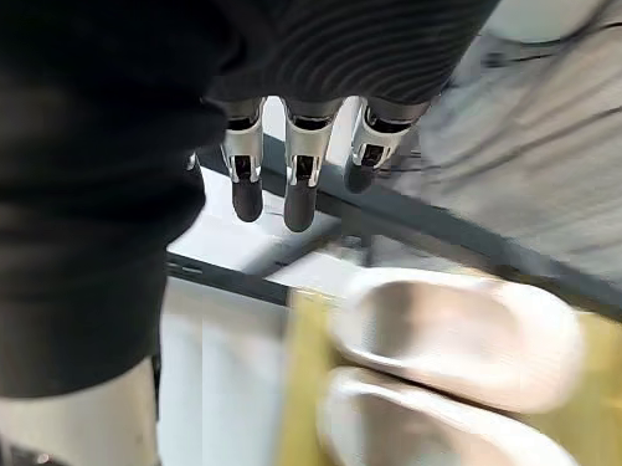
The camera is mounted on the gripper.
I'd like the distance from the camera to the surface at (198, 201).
61 mm
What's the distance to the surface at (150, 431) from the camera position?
71 mm
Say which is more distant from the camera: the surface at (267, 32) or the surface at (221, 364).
the surface at (221, 364)
